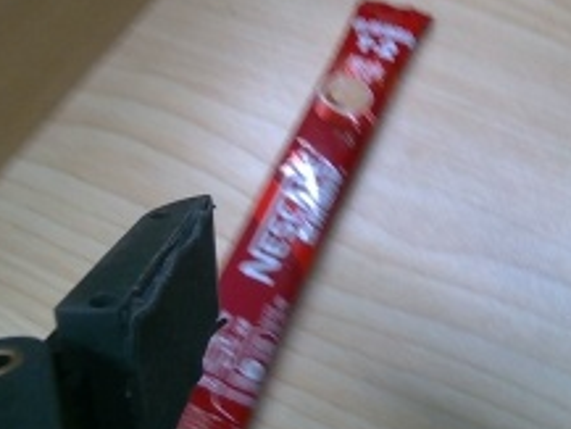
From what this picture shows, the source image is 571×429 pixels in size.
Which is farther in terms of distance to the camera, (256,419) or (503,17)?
(503,17)

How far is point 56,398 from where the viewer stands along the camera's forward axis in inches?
2.39

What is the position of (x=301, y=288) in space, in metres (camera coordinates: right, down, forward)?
(0.005, 0.020, 0.157)

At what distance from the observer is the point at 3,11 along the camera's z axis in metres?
0.172

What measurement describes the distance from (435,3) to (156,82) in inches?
4.05

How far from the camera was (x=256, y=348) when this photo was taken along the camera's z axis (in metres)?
0.149

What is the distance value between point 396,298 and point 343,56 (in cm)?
8.1

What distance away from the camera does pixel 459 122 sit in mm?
176

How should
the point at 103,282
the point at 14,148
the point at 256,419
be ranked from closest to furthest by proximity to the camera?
the point at 103,282 < the point at 256,419 < the point at 14,148

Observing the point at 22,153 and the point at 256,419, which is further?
the point at 22,153

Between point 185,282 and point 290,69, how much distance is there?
0.421 ft

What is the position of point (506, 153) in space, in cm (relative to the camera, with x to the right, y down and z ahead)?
(6.8, -1.9, 16.8)

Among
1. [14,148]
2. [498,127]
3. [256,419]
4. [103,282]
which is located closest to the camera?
[103,282]

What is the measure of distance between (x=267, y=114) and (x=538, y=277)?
98 mm

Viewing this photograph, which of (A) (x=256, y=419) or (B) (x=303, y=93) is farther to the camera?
(B) (x=303, y=93)

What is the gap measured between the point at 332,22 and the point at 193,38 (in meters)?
0.051

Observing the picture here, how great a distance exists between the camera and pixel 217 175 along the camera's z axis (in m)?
0.183

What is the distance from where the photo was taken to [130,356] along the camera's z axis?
0.068 metres

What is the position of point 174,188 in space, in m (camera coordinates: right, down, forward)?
(-0.034, -0.008, 0.184)

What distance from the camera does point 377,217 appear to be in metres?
0.167

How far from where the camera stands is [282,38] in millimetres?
203

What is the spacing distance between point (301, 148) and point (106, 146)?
68mm

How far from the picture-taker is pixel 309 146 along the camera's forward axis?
0.169 m
